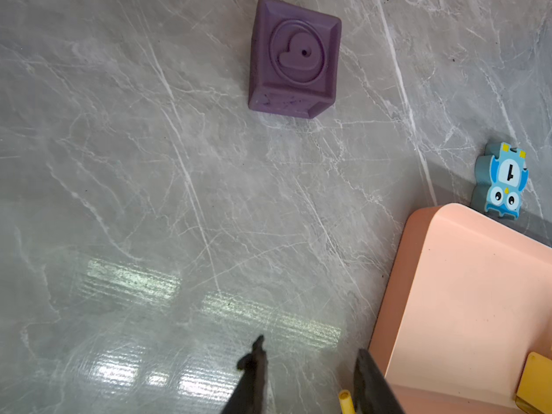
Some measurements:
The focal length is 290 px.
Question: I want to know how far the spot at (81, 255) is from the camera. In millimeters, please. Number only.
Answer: 226

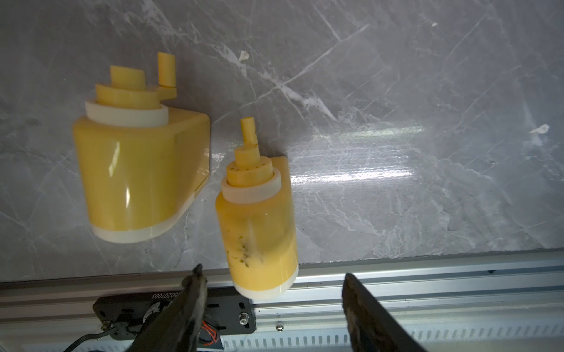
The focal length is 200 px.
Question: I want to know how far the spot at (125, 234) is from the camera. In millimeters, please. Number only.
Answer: 104

